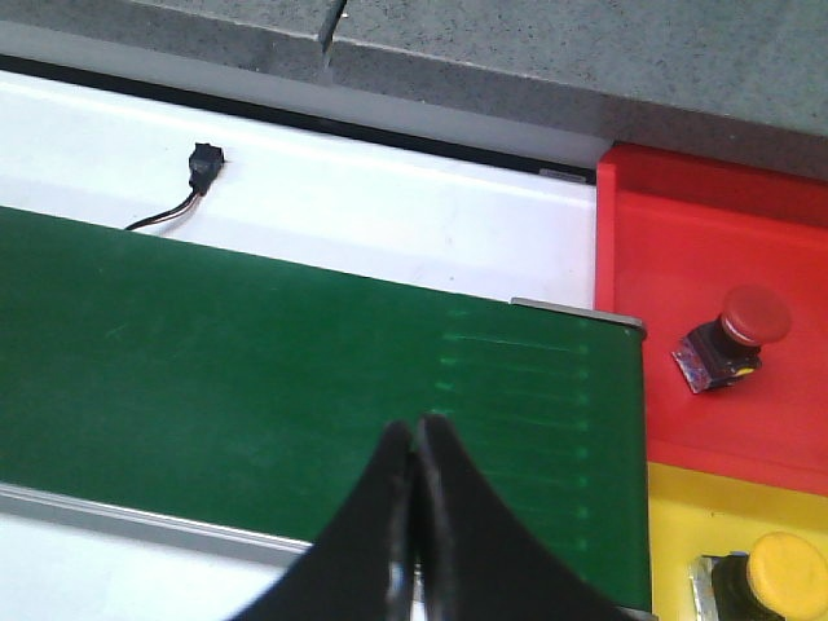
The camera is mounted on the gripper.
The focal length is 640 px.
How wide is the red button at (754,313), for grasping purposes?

1.5 inches

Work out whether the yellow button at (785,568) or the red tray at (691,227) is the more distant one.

the red tray

